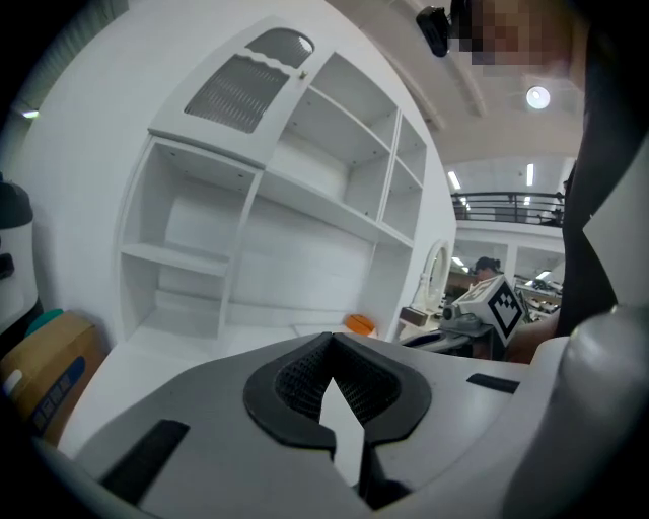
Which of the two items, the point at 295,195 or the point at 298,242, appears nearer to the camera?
the point at 295,195

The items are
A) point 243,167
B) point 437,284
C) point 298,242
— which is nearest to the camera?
point 243,167

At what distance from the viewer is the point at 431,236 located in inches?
52.78

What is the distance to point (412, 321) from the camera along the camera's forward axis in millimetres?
1109

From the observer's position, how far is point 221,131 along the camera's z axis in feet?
0.744

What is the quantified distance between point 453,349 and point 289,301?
24.33 inches

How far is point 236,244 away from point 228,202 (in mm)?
271

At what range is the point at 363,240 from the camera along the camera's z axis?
83.6 centimetres

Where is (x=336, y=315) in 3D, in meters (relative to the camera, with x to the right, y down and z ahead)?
(0.038, 0.302, 0.787)

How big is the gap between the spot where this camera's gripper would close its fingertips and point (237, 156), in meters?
0.373

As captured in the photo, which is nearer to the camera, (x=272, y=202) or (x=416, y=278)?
(x=272, y=202)

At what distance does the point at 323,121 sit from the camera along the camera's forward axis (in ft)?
1.443

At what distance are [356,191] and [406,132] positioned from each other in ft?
1.573

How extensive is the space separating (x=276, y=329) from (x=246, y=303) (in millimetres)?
161

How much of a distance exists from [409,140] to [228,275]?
1050 mm

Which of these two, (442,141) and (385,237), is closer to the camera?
(385,237)

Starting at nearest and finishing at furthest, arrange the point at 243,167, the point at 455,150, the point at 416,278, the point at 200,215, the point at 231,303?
the point at 243,167 → the point at 200,215 → the point at 231,303 → the point at 416,278 → the point at 455,150

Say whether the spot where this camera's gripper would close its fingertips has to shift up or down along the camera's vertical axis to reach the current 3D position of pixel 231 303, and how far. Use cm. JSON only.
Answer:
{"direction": "down", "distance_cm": 11.4}

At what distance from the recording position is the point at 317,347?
87 mm

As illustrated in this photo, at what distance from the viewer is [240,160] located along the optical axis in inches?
10.75

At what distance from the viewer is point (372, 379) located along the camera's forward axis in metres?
0.064

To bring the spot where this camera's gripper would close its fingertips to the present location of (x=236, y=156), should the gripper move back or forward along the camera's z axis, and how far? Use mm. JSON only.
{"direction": "forward", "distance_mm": 152}

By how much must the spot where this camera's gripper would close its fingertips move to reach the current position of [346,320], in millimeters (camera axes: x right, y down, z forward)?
(89, 292, 709)

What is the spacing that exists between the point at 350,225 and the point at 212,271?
51.0cm

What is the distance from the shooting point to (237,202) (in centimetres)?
47.6

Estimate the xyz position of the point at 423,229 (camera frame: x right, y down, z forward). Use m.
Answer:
(0.831, -0.261, 1.216)

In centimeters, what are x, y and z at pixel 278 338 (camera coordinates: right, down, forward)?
(-19.1, 30.0, 52.8)
